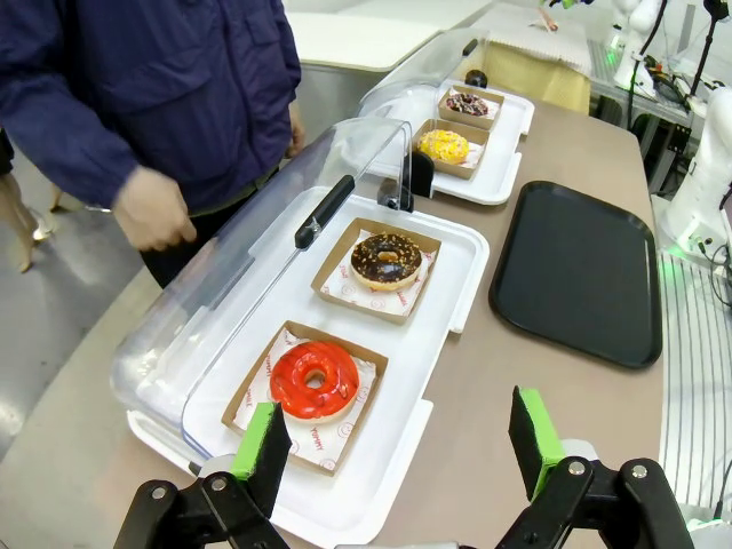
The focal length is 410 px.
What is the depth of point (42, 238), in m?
1.925
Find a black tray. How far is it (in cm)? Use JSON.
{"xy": [575, 280], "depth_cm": 56.0}
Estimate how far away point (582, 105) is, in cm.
142.2
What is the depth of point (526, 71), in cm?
150.2
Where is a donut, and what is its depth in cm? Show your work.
Position in the image: (384, 260)
Endpoints: (351, 261), (421, 261)
Apparent size = 421 - 351 = 70 px
True size ≈ 9.1 cm
Distance from the camera = focal length · true size / apparent size = 410 · 9.1 / 70 = 53.3 cm
